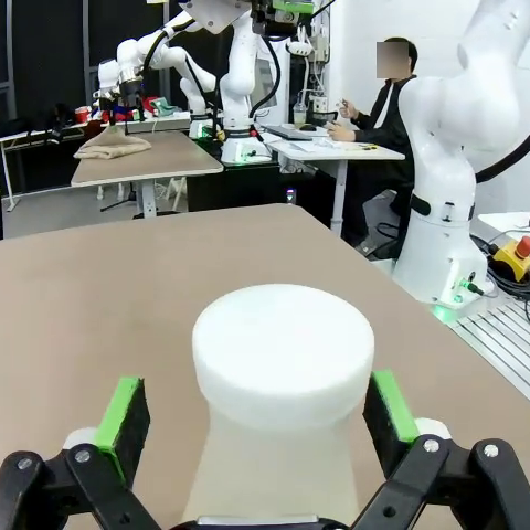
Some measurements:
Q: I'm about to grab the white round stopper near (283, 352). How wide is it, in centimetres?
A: about 4.7 centimetres
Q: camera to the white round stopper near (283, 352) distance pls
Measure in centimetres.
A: about 10.1 centimetres
